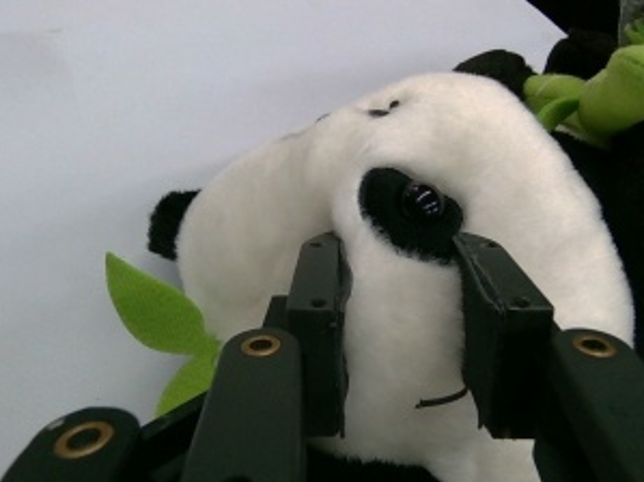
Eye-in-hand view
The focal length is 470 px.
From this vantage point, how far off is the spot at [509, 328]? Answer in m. 0.07
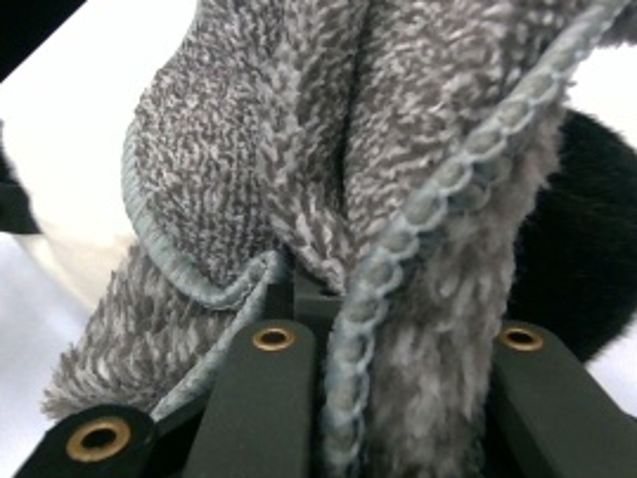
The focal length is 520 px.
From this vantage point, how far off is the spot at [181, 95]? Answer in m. 0.13
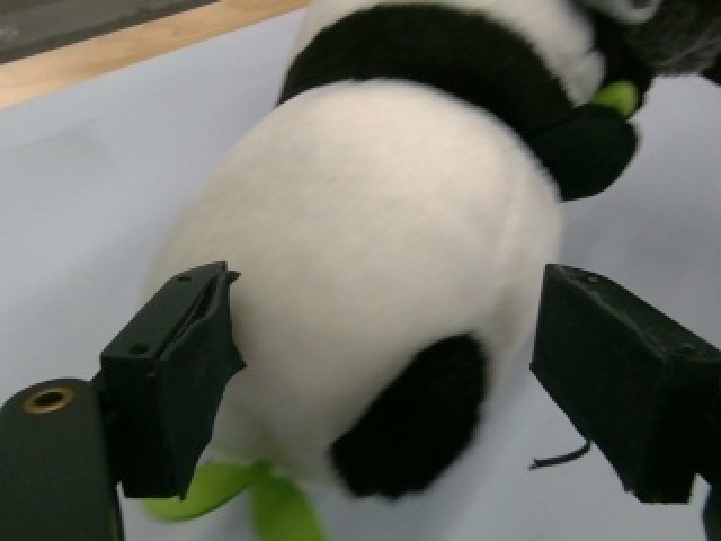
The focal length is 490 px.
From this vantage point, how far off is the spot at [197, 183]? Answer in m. 0.26
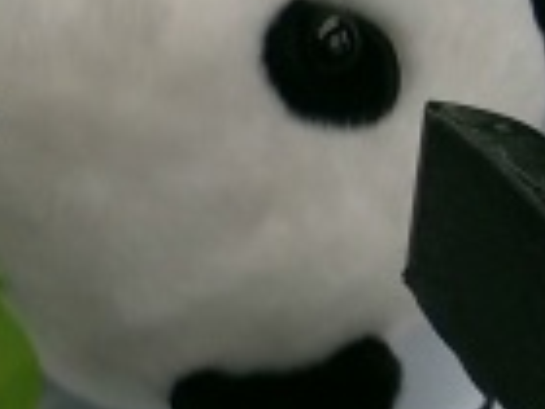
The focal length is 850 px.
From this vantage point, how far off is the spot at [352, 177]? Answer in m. 0.15
